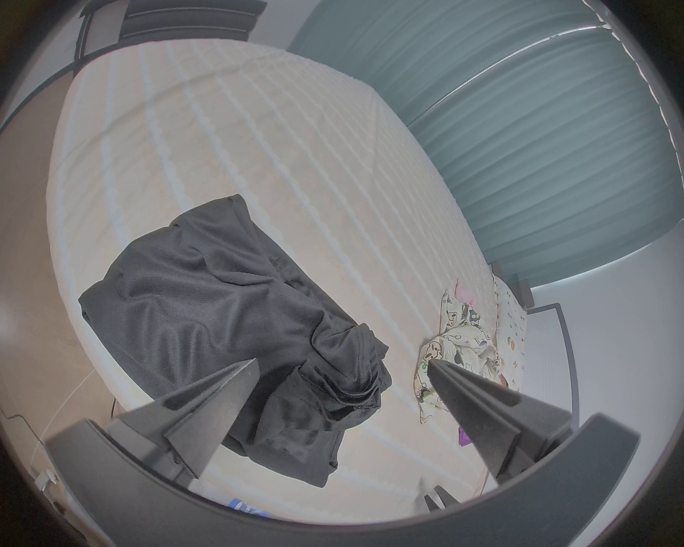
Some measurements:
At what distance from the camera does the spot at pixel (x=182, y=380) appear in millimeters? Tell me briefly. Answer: 106 mm from the camera.
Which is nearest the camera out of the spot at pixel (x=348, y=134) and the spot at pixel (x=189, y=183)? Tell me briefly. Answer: The spot at pixel (x=189, y=183) sits closer.
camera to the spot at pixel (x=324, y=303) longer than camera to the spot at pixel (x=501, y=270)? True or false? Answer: False.
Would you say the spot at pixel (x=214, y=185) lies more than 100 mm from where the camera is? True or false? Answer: True.
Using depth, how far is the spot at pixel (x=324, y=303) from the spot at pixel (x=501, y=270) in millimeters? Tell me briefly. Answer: That's roughly 1859 mm.
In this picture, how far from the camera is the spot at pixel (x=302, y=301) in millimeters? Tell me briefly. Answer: The depth is 185 mm.
